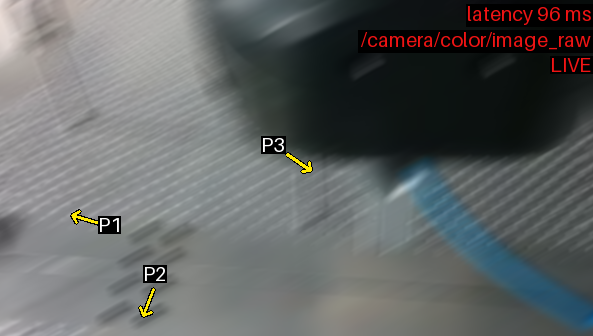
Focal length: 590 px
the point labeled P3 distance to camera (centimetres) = 56.9
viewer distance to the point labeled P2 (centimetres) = 51.8
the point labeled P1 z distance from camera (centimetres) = 60.3
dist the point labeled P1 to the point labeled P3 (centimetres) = 24.1
